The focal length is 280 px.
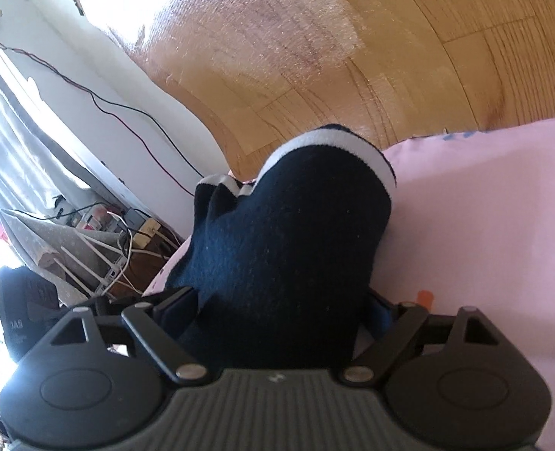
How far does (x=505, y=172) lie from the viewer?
0.449ft

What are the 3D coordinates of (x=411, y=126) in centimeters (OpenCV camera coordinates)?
(10.2, -7.7, 19.4)

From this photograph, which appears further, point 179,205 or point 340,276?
point 179,205

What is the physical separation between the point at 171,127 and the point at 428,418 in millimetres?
609

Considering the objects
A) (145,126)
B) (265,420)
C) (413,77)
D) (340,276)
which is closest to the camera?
(265,420)

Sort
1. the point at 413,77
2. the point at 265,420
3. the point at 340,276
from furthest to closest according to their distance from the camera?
the point at 413,77 > the point at 340,276 > the point at 265,420

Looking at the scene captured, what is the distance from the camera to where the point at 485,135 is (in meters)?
0.16

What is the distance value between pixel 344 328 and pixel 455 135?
176 millimetres

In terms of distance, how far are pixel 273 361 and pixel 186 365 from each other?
5.0 cm

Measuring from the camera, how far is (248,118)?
0.32 metres

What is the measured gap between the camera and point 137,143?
0.60 m

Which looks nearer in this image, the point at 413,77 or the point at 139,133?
the point at 413,77

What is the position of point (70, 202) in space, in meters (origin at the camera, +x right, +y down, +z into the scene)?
(-0.748, -0.086, 0.836)

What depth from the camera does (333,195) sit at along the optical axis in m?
0.13

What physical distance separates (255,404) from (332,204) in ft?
0.31

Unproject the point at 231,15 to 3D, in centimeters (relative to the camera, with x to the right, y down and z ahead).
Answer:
(-4.1, -18.5, 20.0)

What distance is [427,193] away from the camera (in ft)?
0.59

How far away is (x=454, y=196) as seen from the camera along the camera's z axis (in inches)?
6.31

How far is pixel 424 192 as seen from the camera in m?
0.18

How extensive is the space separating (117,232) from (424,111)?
28.54 inches

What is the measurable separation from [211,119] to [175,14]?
0.536ft

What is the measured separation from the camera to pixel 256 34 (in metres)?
0.21

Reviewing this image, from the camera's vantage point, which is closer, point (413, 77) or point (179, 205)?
point (413, 77)
